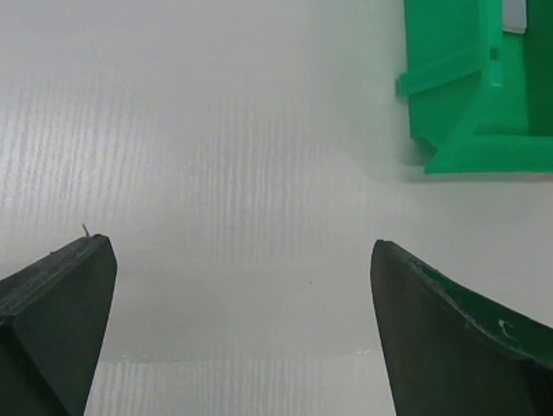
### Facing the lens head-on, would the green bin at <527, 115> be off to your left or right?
left

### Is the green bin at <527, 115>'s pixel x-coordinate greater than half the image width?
yes

